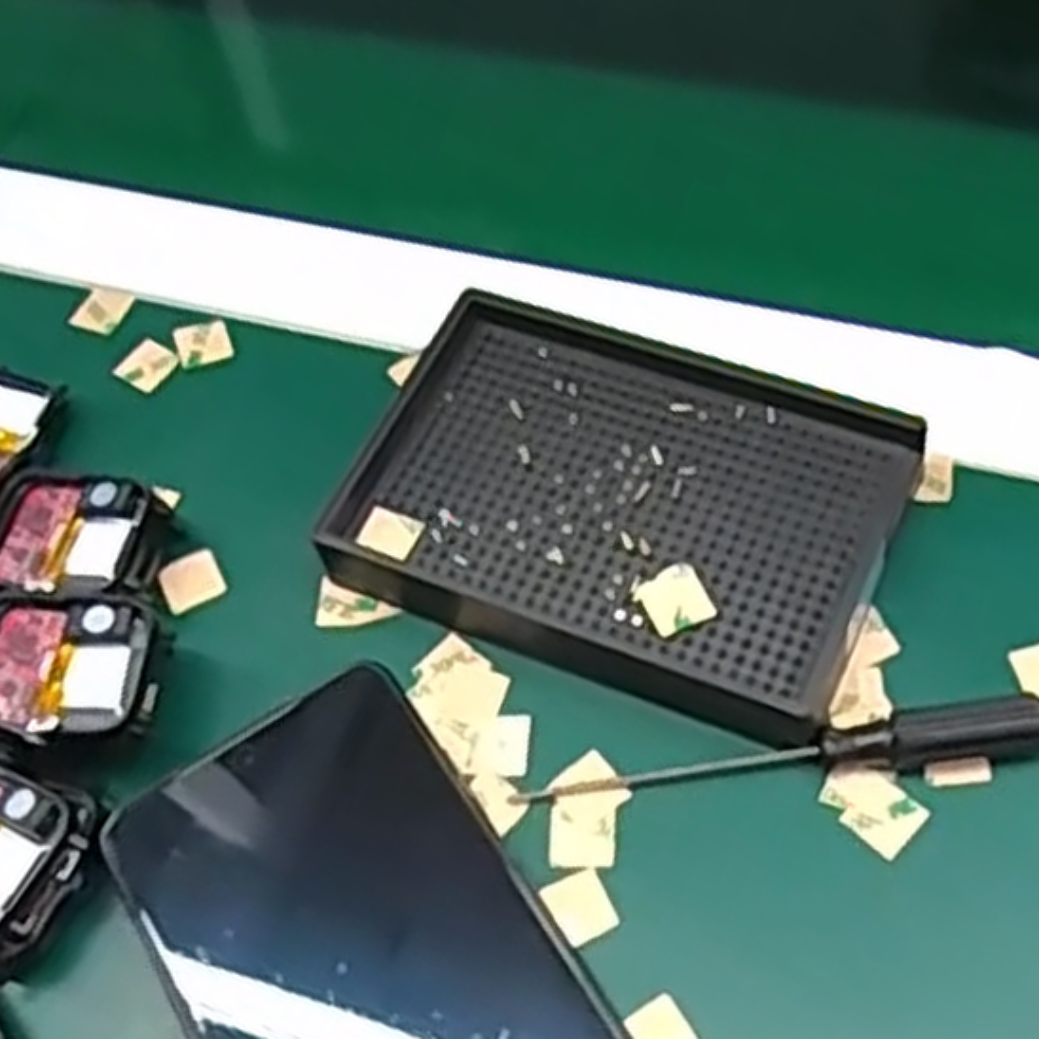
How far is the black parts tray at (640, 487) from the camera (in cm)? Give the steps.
Opposite edges: (381, 421), (871, 599)
Actual size ≈ 13.8 cm
Size in the image = √((871 - 381)² + (599 - 421)²) = 521 px
Focal length ≈ 1410 px
Distance from the camera = focal length · actual size / size in the image = 1410 · 13.8 / 521 = 37.3 cm
